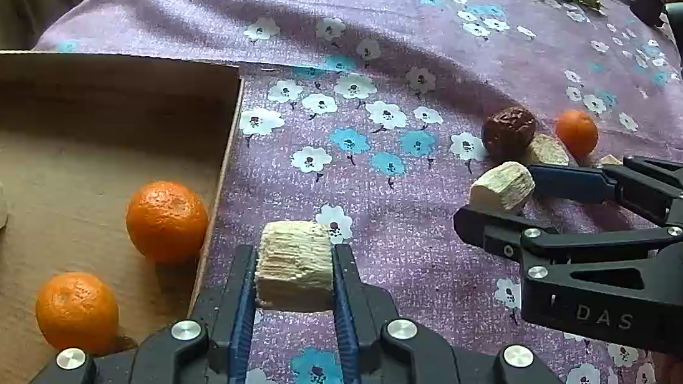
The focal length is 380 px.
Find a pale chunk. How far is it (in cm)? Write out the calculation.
Pixel: (293, 257)
Edge pixels: (294, 221), (294, 311)
Size in pixels = 311 - 221 = 90 px
Actual size ≈ 2.7 cm
Distance from the camera = focal length * actual size / size in pixels = 380 * 2.7 / 90 = 11.4 cm
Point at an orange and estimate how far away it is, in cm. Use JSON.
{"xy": [75, 305], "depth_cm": 12.0}
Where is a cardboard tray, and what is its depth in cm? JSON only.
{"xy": [71, 130], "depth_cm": 20.6}
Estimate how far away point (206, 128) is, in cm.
21.3
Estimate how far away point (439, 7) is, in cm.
32.4
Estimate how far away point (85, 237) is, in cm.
16.6
